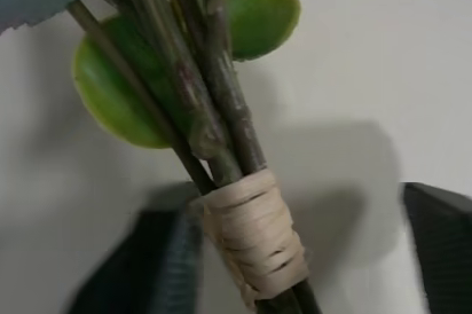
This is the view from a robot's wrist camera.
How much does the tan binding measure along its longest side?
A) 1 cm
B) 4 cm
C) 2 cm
C)

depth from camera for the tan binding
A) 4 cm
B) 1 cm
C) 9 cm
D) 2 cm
C)

